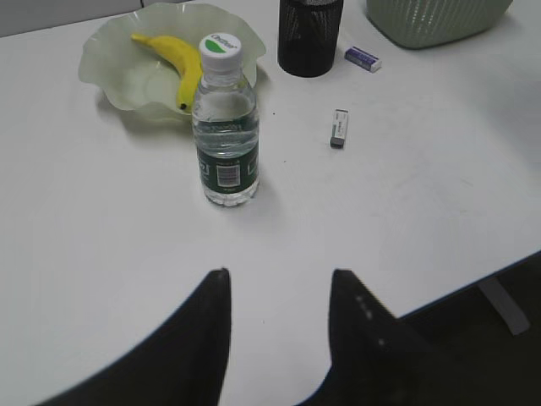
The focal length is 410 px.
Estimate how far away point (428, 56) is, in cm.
58.7
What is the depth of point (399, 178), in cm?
45.1
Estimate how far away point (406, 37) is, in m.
0.575
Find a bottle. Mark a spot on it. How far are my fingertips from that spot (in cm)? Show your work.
Where the fingertips would meet: at (280, 309), depth ≈ 12.0 cm
Bottle: at (224, 127), depth ≈ 33.5 cm
Ahead = object depth - fingertip depth = 33.5 - 12.0 = 21.5 cm
Right of the fingertips ≈ -4.1 cm
Down from the fingertips ≈ -8.4 cm
Total distance = √(ahead² + right² + down²) = √(21.5² + (-4.1)² + (-8.4)²) = 23.4 cm
